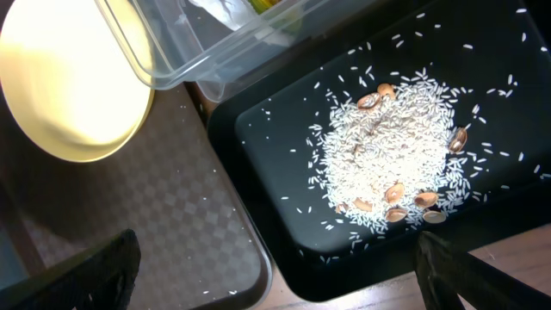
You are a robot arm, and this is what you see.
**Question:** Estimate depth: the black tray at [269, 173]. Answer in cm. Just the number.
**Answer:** 26.7

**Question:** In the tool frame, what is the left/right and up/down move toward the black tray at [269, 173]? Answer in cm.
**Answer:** 0.5 left and 5.7 down

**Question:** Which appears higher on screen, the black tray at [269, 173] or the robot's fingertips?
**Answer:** the black tray at [269, 173]

